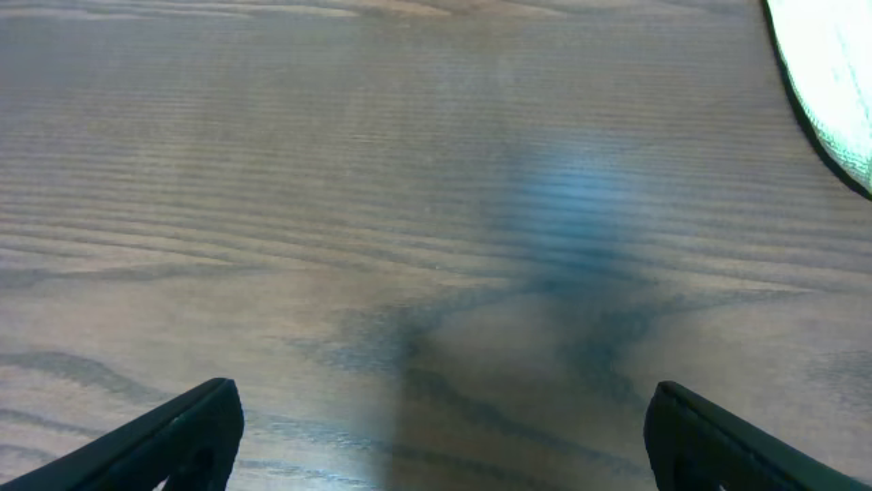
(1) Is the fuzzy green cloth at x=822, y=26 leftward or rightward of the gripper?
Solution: right
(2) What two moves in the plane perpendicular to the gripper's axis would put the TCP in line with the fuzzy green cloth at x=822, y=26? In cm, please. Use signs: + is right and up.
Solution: (22.5, 7.5)
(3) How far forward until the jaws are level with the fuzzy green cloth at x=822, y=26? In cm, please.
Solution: 21.7
